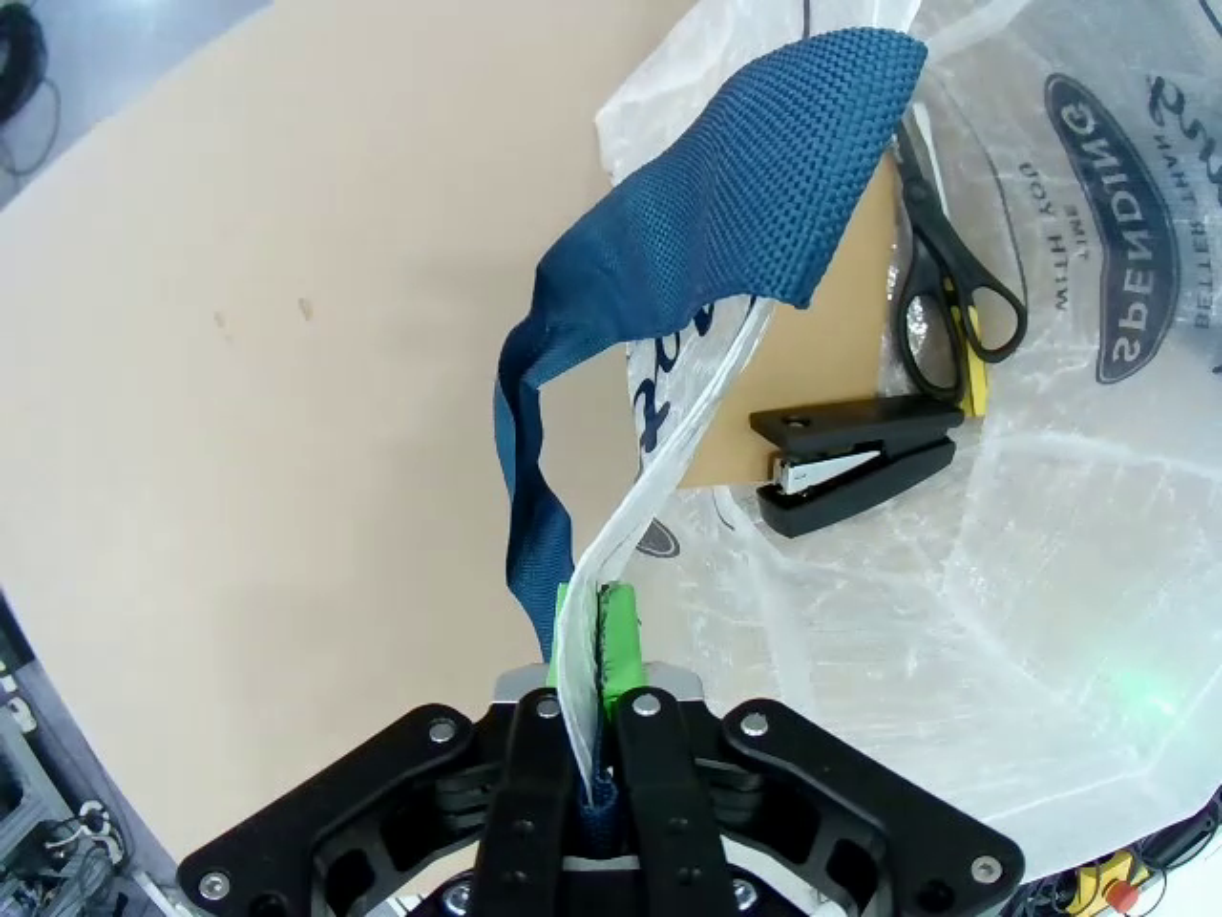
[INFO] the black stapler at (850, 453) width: 5.3 centimeters
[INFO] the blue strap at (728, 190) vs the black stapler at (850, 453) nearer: the blue strap
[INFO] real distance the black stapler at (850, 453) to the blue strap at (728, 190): 23.5 centimeters
